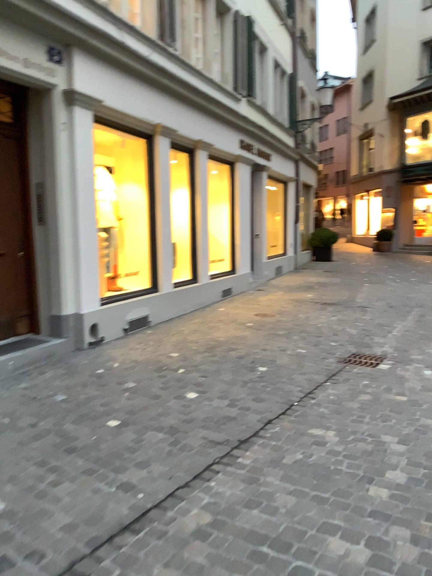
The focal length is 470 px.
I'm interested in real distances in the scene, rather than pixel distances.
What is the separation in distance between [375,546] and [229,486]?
0.81 meters

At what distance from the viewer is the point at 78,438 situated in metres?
3.08

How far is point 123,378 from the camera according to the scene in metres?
4.26

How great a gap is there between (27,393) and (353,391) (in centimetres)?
267

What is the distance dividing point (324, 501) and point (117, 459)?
122cm

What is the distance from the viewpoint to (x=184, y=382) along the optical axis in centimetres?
417

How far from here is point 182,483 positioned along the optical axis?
2.57m

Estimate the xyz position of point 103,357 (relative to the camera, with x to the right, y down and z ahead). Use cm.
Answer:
(-114, 78, 487)

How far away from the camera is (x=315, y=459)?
279cm

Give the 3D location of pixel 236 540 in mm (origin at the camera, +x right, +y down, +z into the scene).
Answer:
(93, 1133, 2080)

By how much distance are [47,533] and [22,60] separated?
12.9 feet

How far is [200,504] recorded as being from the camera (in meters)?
2.37

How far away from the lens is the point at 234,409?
3.59 meters

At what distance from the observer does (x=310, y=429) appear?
10.5ft

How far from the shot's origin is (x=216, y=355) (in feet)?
16.4

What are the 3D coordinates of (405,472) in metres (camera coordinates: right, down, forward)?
(1.03, 1.03, 2.57)
